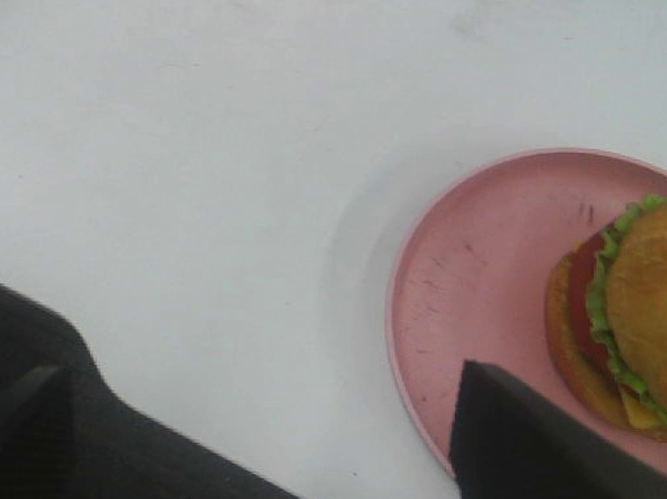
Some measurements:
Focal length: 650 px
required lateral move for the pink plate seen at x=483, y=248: right
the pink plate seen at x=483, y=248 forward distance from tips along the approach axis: 232 mm
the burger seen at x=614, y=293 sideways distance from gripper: right 154 mm
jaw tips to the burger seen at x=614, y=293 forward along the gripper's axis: 154 mm
